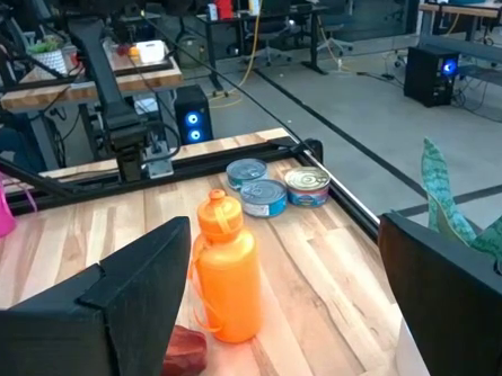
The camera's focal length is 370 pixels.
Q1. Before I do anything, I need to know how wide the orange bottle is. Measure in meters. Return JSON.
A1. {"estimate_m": 0.067}

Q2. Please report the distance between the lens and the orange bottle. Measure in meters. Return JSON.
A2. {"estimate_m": 0.383}

